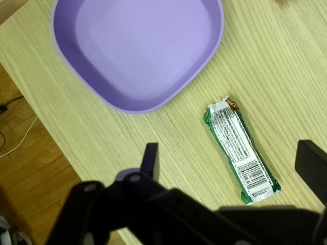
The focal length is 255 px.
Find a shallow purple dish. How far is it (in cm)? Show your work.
Position in the image: (145, 45)
Endpoints: (63, 57), (212, 57)
Size in pixels = 212 - 63 = 149 px
Real size ~ 18.1 cm
Distance from the camera = focal length * real size / size in pixels = 255 * 18.1 / 149 = 31.0 cm
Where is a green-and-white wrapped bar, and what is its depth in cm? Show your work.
Position in the image: (240, 150)
Endpoints: (216, 102), (264, 199)
Size in pixels = sqrt((264 - 216)**2 + (199 - 102)**2) = 108 px
Real size ~ 13.2 cm
Distance from the camera = focal length * real size / size in pixels = 255 * 13.2 / 108 = 31.2 cm
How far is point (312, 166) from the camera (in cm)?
14.0
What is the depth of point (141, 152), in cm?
34.8
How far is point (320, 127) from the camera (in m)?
0.309
